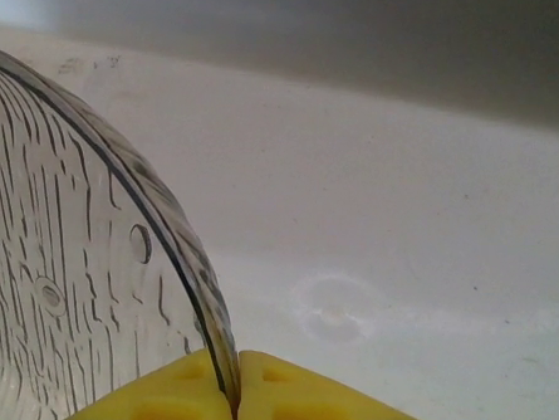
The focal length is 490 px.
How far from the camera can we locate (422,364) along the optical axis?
8.04 inches

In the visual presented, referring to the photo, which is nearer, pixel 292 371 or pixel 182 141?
pixel 292 371

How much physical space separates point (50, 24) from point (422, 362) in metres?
0.220

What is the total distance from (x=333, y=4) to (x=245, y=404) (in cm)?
15.4

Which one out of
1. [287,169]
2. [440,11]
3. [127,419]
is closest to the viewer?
[127,419]

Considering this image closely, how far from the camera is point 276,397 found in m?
0.073

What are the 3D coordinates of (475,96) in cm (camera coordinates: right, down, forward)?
(6.8, -4.0, 17.6)

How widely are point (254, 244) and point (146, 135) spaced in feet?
0.226

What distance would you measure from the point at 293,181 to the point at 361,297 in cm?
5.4

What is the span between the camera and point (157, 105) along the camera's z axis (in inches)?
8.28

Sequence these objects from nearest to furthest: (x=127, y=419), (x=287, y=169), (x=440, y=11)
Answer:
(x=127, y=419) < (x=440, y=11) < (x=287, y=169)

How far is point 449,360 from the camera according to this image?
20.1 centimetres

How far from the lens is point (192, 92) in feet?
0.669

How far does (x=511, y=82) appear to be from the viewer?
172 mm

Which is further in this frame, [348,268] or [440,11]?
[348,268]

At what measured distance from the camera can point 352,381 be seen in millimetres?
217

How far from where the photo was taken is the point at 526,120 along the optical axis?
17.3 cm

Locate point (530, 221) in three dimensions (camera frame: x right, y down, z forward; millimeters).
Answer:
(89, 4, 181)

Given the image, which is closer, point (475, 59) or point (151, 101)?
point (475, 59)

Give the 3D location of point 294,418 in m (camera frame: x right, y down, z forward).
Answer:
(0.002, 0.030, 0.072)

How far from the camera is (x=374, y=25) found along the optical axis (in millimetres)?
180

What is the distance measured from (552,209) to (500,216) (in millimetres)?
16

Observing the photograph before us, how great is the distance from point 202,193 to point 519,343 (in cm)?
13.8
